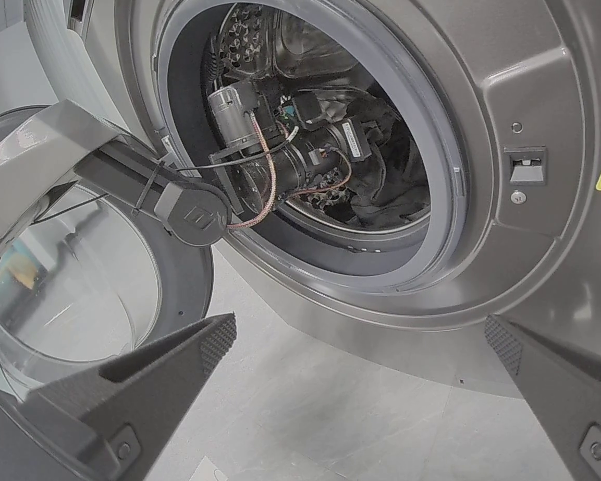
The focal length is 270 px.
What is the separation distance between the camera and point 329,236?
377mm

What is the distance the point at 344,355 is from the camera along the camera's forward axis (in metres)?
0.588

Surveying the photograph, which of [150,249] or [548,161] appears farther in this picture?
[150,249]

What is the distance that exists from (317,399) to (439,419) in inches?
9.64

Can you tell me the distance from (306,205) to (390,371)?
37.2 centimetres

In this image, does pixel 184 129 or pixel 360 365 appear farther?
pixel 360 365

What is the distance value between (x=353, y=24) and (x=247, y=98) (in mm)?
146

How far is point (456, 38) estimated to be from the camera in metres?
0.081

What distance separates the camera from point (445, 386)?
0.433m

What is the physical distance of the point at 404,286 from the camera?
0.250 m

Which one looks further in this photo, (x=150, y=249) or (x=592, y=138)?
(x=150, y=249)

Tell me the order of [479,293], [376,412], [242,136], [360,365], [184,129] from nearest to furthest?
[479,293] < [242,136] < [184,129] < [376,412] < [360,365]

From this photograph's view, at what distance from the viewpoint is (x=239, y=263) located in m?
0.497

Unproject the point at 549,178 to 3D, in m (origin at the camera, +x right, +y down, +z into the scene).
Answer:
(0.122, -0.025, 0.096)

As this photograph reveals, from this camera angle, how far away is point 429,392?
444 millimetres

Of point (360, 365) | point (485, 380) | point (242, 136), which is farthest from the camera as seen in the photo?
point (360, 365)

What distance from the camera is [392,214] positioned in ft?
1.124

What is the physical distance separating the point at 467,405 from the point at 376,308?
0.956 ft

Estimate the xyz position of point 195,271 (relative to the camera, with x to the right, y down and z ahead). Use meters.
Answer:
(-0.160, 0.050, 0.415)

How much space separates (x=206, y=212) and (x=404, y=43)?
0.209 metres

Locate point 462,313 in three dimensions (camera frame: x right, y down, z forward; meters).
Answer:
(0.148, 0.075, 0.229)

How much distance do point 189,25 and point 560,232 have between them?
0.292 metres

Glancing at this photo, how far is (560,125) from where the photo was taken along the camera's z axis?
76 mm
